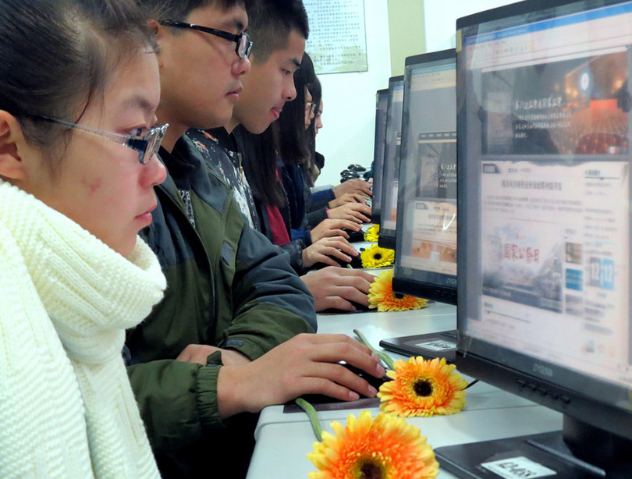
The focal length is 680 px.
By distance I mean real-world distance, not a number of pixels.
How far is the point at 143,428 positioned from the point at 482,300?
471 millimetres

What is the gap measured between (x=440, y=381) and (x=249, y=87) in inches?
53.9

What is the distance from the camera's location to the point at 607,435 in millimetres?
629

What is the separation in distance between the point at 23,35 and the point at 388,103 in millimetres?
1426

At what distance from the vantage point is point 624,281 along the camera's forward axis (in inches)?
22.0

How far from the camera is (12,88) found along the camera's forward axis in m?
0.75

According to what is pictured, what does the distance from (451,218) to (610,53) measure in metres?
0.61

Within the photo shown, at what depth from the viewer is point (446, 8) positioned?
4.57 metres

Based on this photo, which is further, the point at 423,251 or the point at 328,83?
the point at 328,83

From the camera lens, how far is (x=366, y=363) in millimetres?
962

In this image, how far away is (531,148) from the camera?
67 centimetres

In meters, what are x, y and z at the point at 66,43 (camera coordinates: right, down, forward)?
(-0.28, -0.22, 0.77)

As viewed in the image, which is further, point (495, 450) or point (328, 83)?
point (328, 83)

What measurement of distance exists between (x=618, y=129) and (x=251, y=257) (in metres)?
0.93

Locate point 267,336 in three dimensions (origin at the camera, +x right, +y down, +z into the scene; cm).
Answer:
(-9, 17, 120)

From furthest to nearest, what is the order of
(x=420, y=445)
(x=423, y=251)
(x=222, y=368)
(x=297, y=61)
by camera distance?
(x=297, y=61), (x=423, y=251), (x=222, y=368), (x=420, y=445)

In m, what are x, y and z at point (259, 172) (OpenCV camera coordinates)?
(-0.21, -0.24, 2.47)

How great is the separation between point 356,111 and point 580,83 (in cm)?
453

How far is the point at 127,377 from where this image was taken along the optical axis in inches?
37.2

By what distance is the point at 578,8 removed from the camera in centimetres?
61

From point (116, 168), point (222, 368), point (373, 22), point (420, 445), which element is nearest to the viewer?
point (420, 445)

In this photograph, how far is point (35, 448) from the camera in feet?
2.24

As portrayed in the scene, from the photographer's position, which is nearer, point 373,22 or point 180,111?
point 180,111
